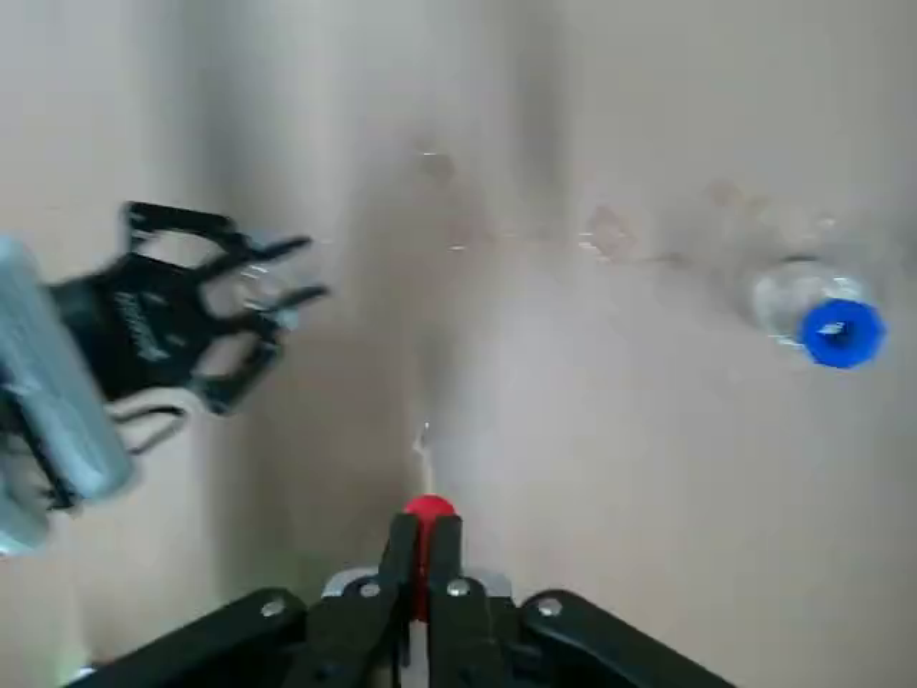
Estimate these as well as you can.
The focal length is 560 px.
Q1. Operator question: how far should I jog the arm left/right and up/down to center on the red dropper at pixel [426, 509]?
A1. Left 1 millimetre; up 9 millimetres

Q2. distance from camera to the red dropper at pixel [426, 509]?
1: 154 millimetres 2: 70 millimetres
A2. 1

